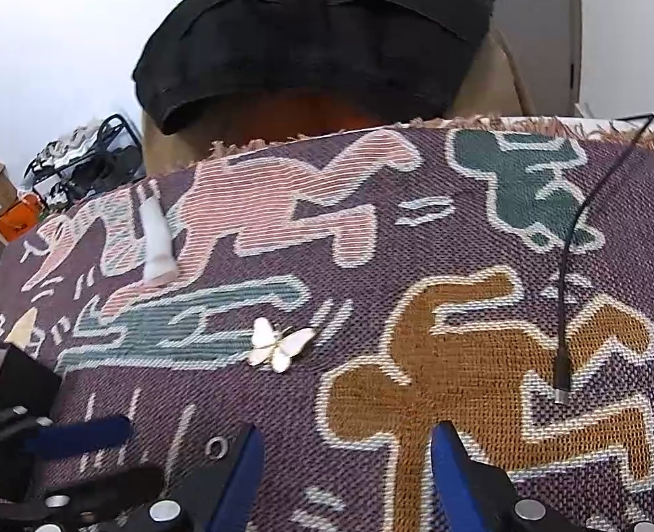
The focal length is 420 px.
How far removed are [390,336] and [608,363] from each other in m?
0.12

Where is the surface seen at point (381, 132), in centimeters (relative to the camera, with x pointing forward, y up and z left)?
(32.3, 10.8, -4.3)

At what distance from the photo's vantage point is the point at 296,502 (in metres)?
0.18

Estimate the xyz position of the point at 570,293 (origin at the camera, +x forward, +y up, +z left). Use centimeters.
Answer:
(20.7, -1.1, -13.8)

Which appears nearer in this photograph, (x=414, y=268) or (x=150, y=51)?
(x=414, y=268)

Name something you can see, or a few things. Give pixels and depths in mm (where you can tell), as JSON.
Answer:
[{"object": "white butterfly brooch", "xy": [280, 344], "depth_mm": 237}, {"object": "black cloth", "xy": [316, 15], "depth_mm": 455}, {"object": "black jewelry box", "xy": [0, 380], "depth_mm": 229}, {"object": "small metal ring", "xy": [216, 447]}, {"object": "plug", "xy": [563, 364], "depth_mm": 181}]

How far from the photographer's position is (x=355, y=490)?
0.17 metres

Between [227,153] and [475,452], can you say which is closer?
[475,452]

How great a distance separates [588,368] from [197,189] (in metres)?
0.34

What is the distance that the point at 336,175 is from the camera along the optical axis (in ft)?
1.05

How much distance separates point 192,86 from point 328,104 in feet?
0.61

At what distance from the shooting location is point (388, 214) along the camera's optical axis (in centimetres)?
28.9

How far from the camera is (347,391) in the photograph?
0.21 metres

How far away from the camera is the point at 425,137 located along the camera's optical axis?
1.003ft

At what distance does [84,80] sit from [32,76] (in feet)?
1.06

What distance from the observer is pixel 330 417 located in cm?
20.4

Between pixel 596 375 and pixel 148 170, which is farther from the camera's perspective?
pixel 148 170

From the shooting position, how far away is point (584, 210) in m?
0.24
